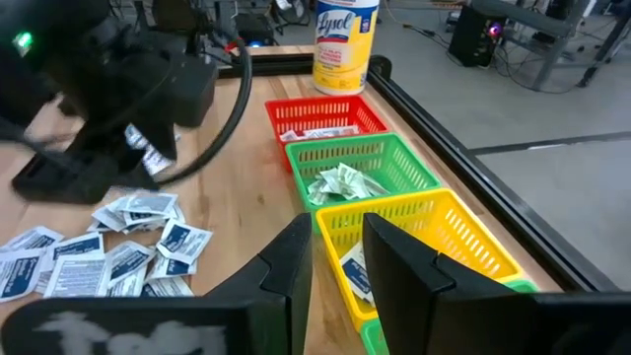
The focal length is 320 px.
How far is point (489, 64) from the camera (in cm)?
336.4
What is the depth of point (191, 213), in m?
0.369
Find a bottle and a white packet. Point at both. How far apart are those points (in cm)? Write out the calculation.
Bottle: at (347, 16), depth: about 53.1 cm
White packet: at (184, 240), depth: about 33.4 cm
Gap in the image plane: about 38.4 cm
Depth gap = 53.1 - 33.4 = 19.7 cm
Total distance = sqrt(gap in the image plane^2 + depth gap^2) = sqrt(38.4^2 + 19.7^2) = 43.2 cm
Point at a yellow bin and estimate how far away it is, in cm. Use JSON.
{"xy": [430, 213], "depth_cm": 35.6}
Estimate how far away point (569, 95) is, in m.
2.916
